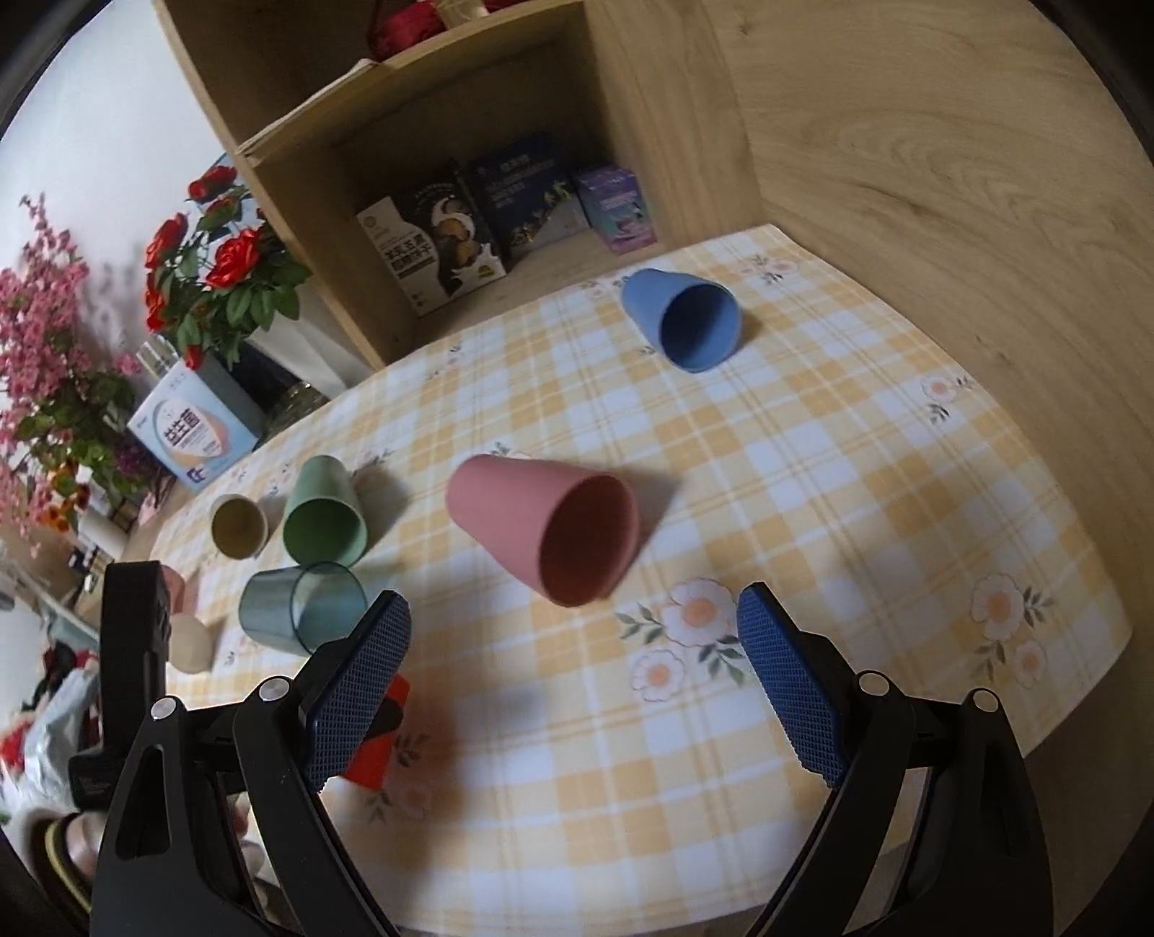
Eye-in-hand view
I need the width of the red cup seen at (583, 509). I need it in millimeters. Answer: 63 mm
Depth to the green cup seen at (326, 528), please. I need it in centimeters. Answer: 35.2 cm
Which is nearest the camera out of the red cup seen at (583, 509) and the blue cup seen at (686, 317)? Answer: The red cup
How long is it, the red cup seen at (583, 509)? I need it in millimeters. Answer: 117 mm
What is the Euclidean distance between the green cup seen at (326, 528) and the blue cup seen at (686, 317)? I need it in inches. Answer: 14.3 in
